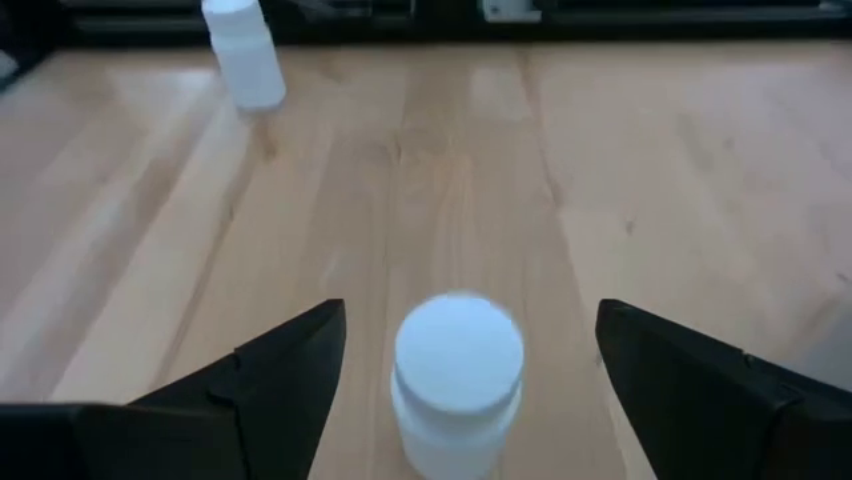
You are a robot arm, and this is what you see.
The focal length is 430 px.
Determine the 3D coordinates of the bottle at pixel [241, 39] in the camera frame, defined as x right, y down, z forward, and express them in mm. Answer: [-123, -133, 282]
